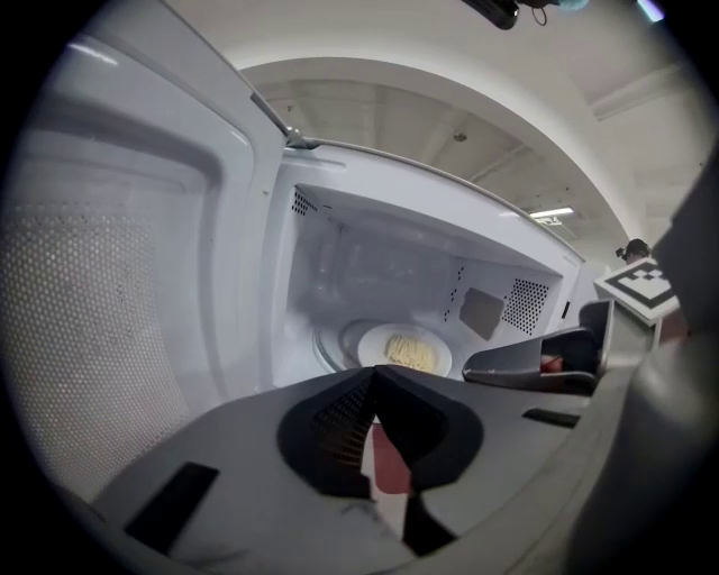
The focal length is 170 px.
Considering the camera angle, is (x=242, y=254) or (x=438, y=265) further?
(x=438, y=265)

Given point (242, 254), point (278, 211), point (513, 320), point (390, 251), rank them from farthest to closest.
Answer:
point (390, 251) → point (513, 320) → point (278, 211) → point (242, 254)

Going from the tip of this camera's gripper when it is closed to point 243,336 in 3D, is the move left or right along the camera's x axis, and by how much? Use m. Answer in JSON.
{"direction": "left", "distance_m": 0.089}

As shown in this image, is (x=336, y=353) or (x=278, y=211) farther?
(x=336, y=353)

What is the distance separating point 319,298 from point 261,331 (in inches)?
8.07

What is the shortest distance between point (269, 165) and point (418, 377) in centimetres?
14.2

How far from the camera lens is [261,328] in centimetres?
11.3

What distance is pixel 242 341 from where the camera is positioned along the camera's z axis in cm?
9.3

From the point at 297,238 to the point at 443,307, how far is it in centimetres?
36.0

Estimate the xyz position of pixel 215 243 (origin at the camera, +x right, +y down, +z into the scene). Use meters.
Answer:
(-0.070, -0.018, 0.061)

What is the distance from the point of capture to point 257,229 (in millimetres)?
85

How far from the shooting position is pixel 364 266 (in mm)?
358

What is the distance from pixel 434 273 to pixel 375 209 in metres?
0.29

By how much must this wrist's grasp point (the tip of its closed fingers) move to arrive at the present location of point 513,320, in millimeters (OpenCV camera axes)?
(189, -3, 75)

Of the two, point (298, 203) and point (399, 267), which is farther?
point (399, 267)

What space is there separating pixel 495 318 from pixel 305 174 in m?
0.29

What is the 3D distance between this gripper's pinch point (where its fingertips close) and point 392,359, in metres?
0.11

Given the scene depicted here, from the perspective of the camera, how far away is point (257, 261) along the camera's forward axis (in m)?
0.09

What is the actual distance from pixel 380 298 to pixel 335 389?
30.8 centimetres

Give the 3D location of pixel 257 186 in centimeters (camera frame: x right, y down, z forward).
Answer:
(-5.9, -5.1, 7.3)

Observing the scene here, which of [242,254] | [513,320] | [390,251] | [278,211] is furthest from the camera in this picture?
[390,251]

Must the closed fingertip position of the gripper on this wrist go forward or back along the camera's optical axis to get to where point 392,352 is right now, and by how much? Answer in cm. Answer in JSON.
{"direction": "forward", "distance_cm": 10.6}

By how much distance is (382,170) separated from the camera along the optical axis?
96 millimetres

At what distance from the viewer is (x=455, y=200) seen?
102mm

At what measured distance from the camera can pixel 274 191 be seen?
0.313ft

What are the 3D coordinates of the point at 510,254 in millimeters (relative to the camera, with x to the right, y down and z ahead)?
(126, -26, 124)

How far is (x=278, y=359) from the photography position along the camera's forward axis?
0.14 meters
